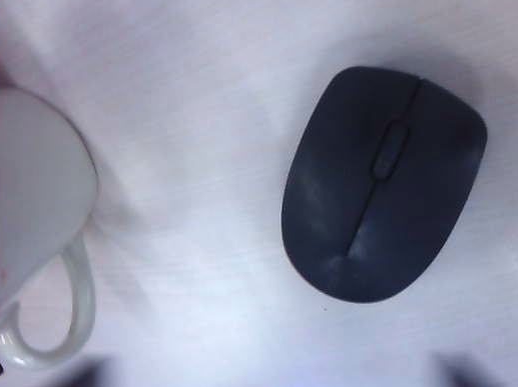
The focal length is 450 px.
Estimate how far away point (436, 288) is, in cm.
20.3
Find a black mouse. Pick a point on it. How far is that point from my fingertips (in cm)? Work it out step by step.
Where the fingertips would meet: pixel (274, 359), depth: about 9.6 cm
Black mouse: pixel (388, 156), depth: about 15.1 cm
Ahead = object depth - fingertip depth = 15.1 - 9.6 = 5.5 cm
Right of the fingertips: about 3.2 cm
Down from the fingertips: about -4.6 cm
Distance = sqrt(ahead^2 + right^2 + down^2) = sqrt(5.5^2 + 3.2^2 + (-4.6)^2) = 7.9 cm
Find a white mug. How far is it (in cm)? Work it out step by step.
Pixel: (45, 181)
Opposite edges: (43, 366), (44, 102)
Size in the image = sqrt((44 - 43)^2 + (366 - 102)^2) = 264 px
Physical size: about 12.2 cm
Depth = focal length * physical size / size in the image = 450 * 12.2 / 264 = 20.8 cm
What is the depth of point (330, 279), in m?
0.172
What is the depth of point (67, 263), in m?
0.229
